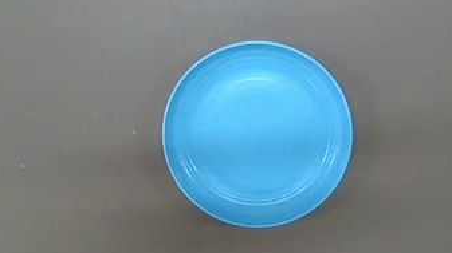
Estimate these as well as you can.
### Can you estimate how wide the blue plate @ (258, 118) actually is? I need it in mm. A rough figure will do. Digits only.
197

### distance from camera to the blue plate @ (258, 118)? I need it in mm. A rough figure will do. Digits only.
555

